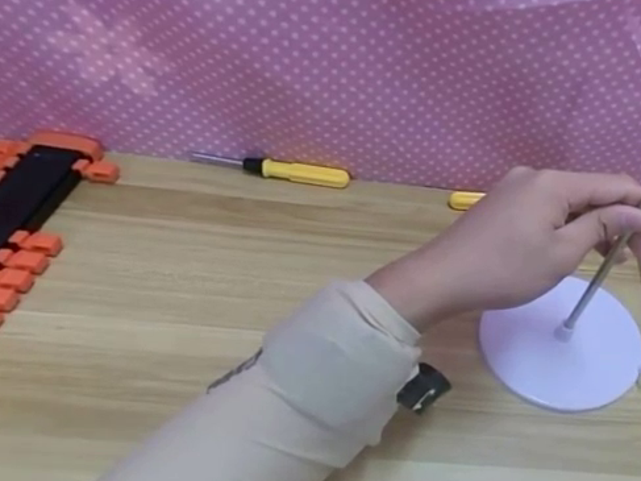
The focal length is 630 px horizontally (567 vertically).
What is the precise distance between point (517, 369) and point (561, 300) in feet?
0.249

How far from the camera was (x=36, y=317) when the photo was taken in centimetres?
51.1

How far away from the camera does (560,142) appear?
19.47 inches

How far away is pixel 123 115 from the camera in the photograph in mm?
586

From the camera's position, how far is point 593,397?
1.389ft

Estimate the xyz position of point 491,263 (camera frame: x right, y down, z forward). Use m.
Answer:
(0.083, 0.013, 0.304)

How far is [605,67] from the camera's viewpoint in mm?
417

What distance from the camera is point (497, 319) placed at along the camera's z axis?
1.545 ft

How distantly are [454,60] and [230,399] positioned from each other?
304 mm

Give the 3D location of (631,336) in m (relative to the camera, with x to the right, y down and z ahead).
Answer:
(0.236, 0.085, 0.449)

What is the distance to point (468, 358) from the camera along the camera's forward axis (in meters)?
0.455

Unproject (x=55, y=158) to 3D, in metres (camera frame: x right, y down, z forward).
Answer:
(-0.207, -0.076, 0.602)

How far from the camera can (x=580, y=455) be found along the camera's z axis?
400mm

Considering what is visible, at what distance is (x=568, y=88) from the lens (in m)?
0.443
